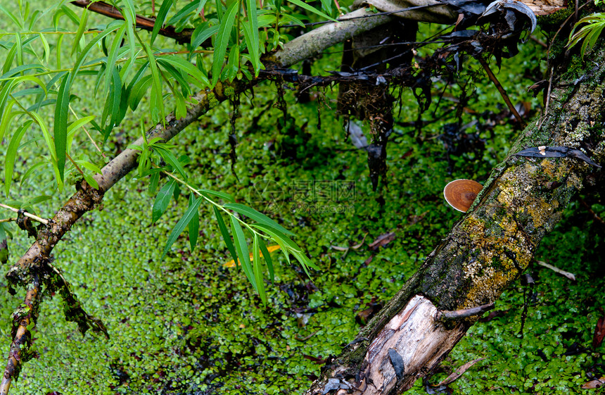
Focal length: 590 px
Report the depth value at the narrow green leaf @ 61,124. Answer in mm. 548 mm from the camera.
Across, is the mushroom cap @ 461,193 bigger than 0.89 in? yes
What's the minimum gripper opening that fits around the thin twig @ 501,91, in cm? My estimate is 0.6 cm.
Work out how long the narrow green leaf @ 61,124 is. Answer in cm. Roughly 9.7 cm.
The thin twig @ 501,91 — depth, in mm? Somewhere near 847 mm.
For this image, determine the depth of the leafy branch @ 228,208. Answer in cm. About 68.4 cm.
